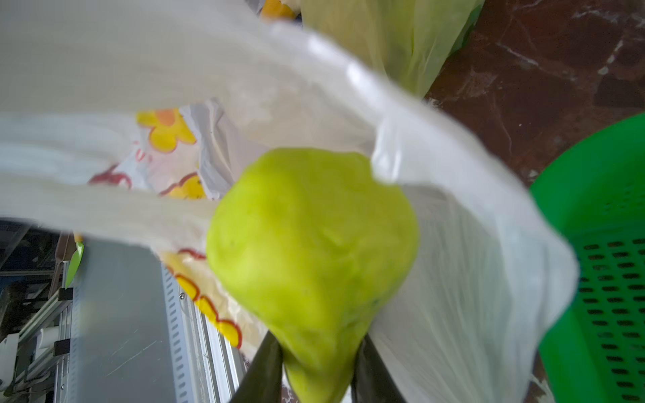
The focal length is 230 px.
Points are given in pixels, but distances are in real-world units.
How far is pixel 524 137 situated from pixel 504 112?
0.03 meters

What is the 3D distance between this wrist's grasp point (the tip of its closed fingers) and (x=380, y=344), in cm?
10.6

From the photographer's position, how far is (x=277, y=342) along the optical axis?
0.08 metres

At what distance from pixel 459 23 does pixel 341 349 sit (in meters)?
0.22

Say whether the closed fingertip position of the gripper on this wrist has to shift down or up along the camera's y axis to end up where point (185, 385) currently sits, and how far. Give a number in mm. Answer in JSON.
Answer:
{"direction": "down", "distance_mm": 198}

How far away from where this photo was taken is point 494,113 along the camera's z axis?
210 millimetres

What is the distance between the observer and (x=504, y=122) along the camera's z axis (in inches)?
8.07

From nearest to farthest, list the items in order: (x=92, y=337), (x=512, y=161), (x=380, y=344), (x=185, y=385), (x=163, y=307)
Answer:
(x=380, y=344)
(x=512, y=161)
(x=185, y=385)
(x=163, y=307)
(x=92, y=337)

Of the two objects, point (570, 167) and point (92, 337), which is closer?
point (570, 167)

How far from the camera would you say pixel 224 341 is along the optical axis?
314mm

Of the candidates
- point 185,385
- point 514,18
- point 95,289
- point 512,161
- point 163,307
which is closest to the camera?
point 512,161

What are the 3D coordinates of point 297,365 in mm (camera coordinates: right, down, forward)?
(-6, 51, 76)

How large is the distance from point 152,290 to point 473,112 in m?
0.55

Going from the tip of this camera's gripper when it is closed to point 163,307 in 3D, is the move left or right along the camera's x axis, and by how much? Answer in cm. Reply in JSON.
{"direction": "left", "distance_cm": 26.3}

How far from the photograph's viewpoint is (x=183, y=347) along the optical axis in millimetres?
348

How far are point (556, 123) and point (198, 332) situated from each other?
1.550ft

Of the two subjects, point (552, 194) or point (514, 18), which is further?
point (514, 18)

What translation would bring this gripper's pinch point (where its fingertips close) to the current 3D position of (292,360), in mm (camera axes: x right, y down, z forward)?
(-8, 0, -18)

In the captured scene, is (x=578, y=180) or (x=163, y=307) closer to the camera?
(x=578, y=180)

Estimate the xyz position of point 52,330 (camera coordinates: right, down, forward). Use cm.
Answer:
(-69.4, 31.5, 59.5)

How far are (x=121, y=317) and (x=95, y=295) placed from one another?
5.68 inches

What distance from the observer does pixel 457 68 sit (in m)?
0.23

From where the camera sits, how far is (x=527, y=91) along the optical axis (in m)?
0.20

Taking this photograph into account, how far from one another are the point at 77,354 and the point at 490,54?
895 mm

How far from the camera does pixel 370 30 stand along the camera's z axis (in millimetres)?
187

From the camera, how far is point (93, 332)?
0.49m

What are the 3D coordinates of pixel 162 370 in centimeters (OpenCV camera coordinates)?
(-24.3, 25.0, 36.1)
